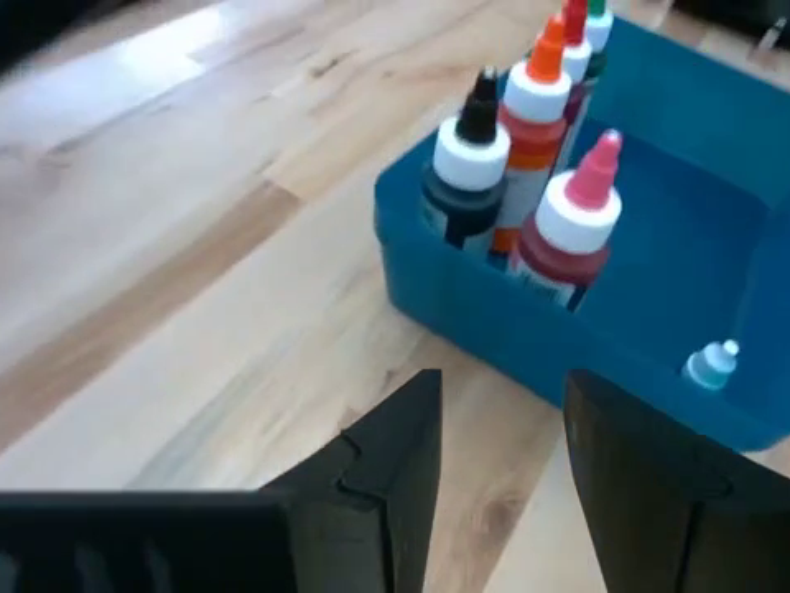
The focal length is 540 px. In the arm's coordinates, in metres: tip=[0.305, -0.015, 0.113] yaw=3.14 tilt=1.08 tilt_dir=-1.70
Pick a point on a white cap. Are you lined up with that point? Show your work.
White cap: pixel (534, 99)
Spot straight below the gripper: (416, 560)
Gap right in the image ≈ 0.026 m
Gap up in the image ≈ 0.155 m
Image right, in the arm's axes = (cos(yaw), sin(yaw)) = (cos(3.14), sin(3.14)) = (-1.000, 0.002)
Image up, in the arm's axes = (-sin(yaw), cos(yaw)) = (-0.002, -1.000)
Move = gap right × image right + gap up × image up = 0.026 × (-1.000, 0.002) + 0.155 × (-0.002, -1.000) = (-0.026, -0.155) m
Target = tip + move = (0.305, -0.015) + (-0.026, -0.155) = (0.279, -0.170) m
Length of the move = √((-0.026)² + (-0.155)²) = 0.157 m
Lined up (within 0.02 m)? 0.157 ≥ 0.02, so no
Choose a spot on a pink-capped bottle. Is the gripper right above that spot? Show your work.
Pink-capped bottle: pixel (563, 238)
Spot straight below the gripper: (416, 560)
Gap right in the image ≈ 0.033 m
Gap up in the image ≈ 0.081 m
Image right, in the arm's axes = (cos(yaw), sin(yaw)) = (cos(3.14), sin(3.14)) = (-1.000, 0.002)
Image up, in the arm's axes = (-sin(yaw), cos(yaw)) = (-0.002, -1.000)
Move = gap right × image right + gap up × image up = 0.033 × (-1.000, 0.002) + 0.081 × (-0.002, -1.000) = (-0.033, -0.081) m
Target = tip + move = (0.305, -0.015) + (-0.033, -0.081) = (0.272, -0.096) m
Length of the move = √((-0.033)² + (-0.081)²) = 0.087 m
Lined up (within 0.02 m)? 0.087 ≥ 0.02, so no
